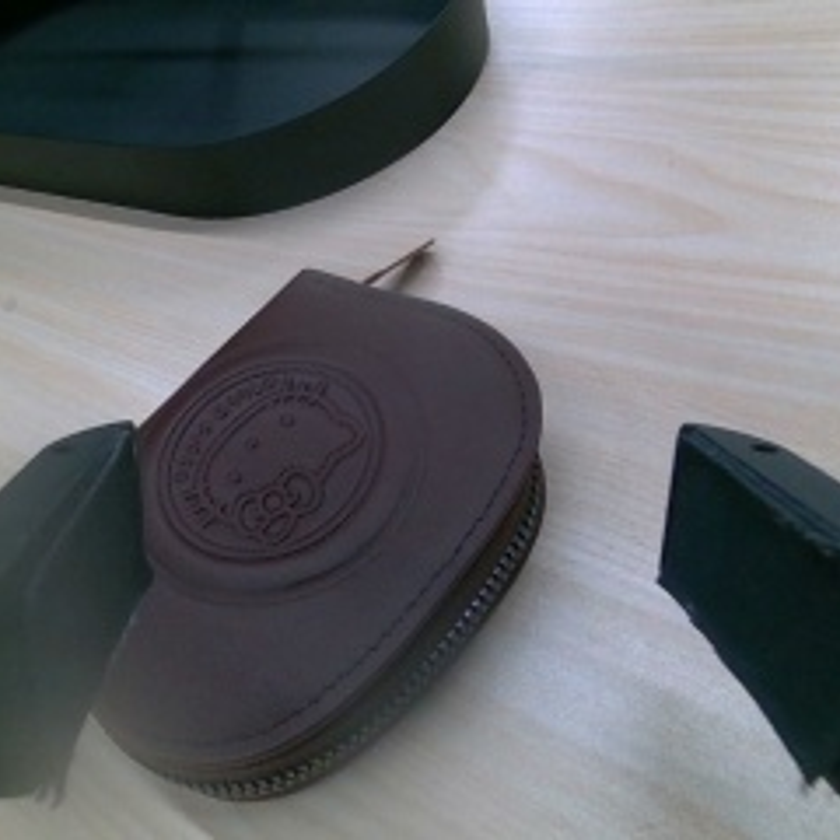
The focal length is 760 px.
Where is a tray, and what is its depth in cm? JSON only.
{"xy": [173, 106], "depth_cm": 30.3}
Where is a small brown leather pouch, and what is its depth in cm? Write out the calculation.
Position in the image: (341, 474)
Edges: (109, 732), (502, 338)
Apparent size = √((502 - 109)² + (732 - 338)²) = 556 px
Real size ≈ 10.5 cm
Distance from the camera = focal length × real size / apparent size = 760 × 10.5 / 556 = 14.4 cm
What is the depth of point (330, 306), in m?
0.18
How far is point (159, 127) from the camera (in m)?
0.30
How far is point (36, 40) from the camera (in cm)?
38.4
